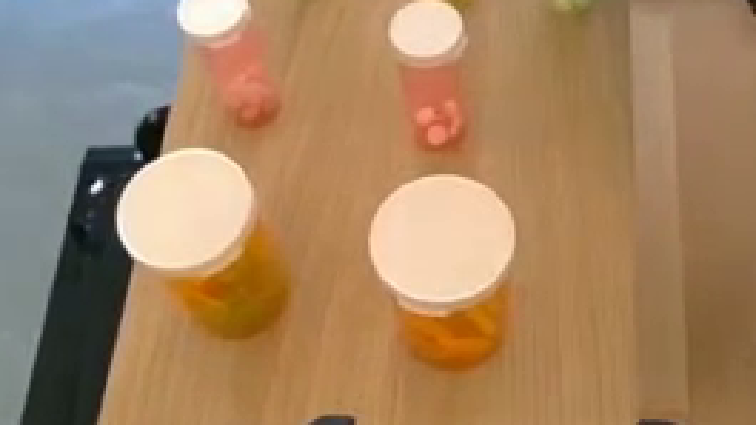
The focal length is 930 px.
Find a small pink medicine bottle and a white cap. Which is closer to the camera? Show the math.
Small pink medicine bottle: at (212, 9), depth ~ 35.8 cm
White cap: at (440, 235), depth ~ 29.9 cm
Comparison: 29.9 < 35.8
Closer: white cap
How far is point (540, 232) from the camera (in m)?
0.368
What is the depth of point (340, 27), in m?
0.427
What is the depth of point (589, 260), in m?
0.360
